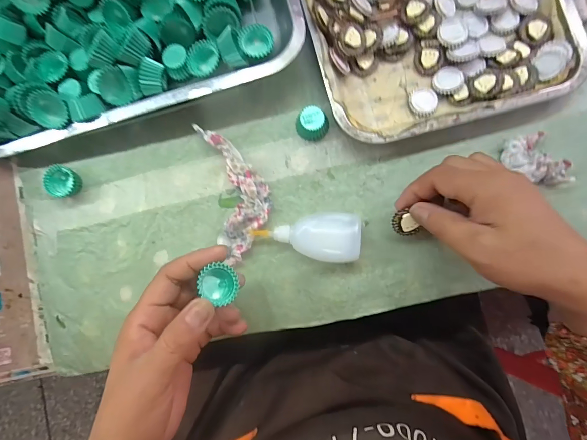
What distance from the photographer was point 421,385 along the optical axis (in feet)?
1.085

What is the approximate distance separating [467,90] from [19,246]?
47.5 centimetres

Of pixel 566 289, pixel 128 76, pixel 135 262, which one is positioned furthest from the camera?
pixel 135 262

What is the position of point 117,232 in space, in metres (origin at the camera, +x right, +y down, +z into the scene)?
(-0.179, 0.013, 0.324)

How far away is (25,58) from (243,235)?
0.270m

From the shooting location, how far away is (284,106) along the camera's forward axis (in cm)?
32.3

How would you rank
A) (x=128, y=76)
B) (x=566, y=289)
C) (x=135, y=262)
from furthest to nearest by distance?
(x=135, y=262) → (x=128, y=76) → (x=566, y=289)

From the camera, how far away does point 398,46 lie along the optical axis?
308 mm

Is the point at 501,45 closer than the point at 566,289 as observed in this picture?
No

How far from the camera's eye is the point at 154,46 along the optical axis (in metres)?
0.302

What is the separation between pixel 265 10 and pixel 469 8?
203mm

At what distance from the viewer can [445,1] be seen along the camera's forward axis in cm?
30.9

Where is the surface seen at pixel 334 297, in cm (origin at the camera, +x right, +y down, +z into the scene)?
(4.0, 7.5, 30.6)

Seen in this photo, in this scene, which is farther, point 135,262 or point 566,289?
point 135,262

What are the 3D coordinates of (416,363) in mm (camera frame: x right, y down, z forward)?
(131, 153, 338)

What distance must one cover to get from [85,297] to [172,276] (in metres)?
0.140

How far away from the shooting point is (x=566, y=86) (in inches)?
11.30

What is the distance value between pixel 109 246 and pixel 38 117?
0.441 feet

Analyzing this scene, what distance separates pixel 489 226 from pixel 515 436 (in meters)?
0.294

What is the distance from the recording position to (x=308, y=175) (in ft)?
1.040

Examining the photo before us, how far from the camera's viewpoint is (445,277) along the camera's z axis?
0.301 metres

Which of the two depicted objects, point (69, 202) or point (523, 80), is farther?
point (69, 202)

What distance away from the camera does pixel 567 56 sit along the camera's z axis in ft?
0.961
